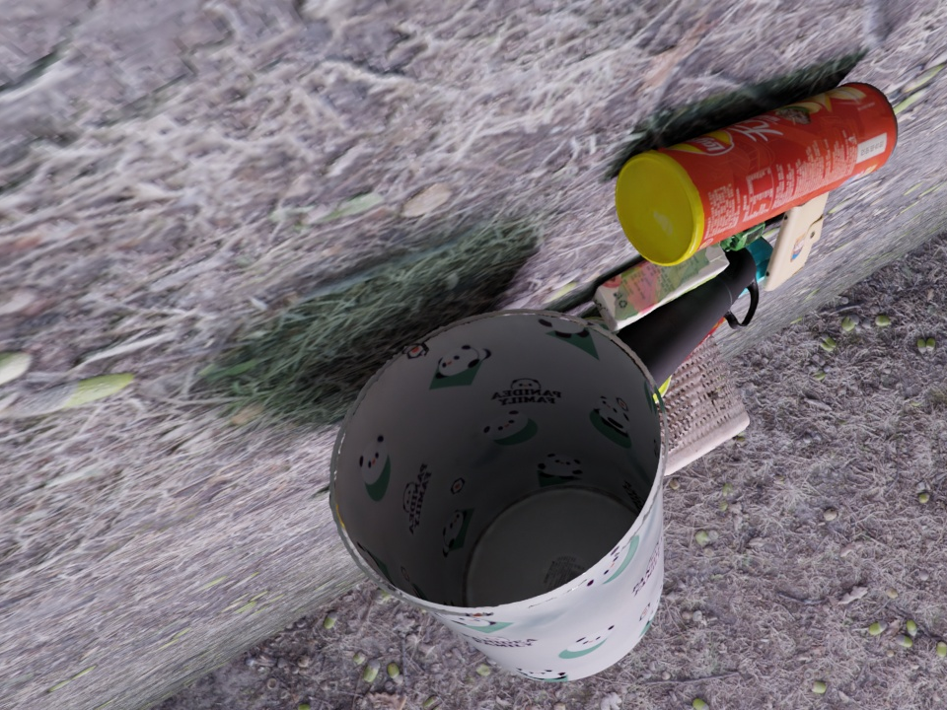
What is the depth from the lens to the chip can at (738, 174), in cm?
61.0
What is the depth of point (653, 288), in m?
0.825
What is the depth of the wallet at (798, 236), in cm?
102.1
